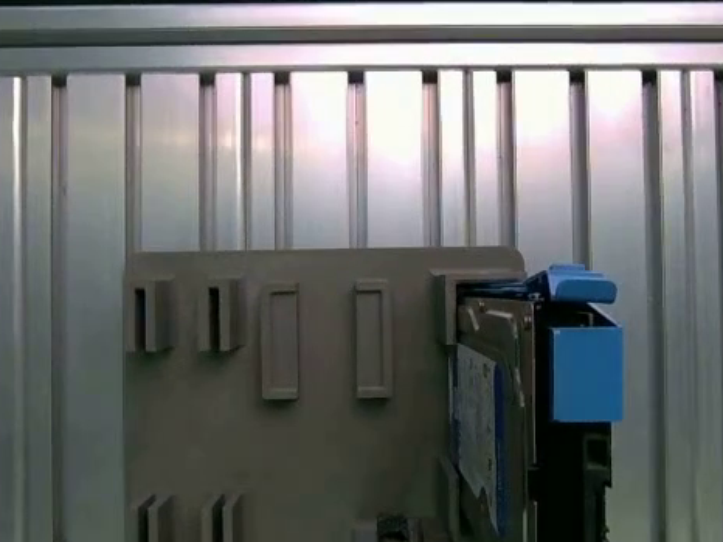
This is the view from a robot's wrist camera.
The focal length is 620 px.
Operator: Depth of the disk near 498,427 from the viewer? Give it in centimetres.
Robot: About 20.5 centimetres
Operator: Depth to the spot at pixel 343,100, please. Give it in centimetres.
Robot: About 32.5 centimetres
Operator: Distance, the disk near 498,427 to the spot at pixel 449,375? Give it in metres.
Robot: About 0.103 metres
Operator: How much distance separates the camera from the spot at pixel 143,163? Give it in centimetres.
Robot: About 32.4 centimetres
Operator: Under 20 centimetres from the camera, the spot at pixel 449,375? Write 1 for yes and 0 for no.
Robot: 0
